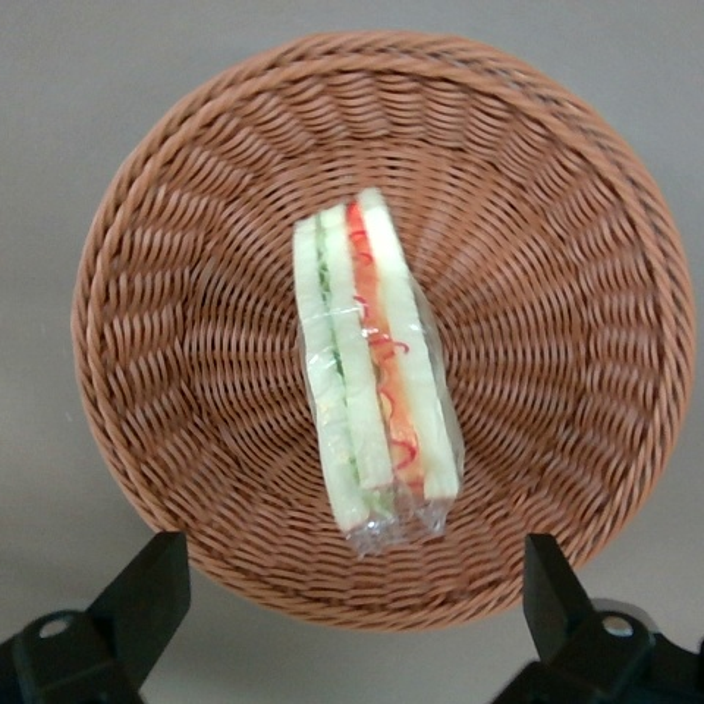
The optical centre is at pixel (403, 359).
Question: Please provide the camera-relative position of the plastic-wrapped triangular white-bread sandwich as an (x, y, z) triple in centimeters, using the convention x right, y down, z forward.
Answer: -1.1, 0.6, 22.2

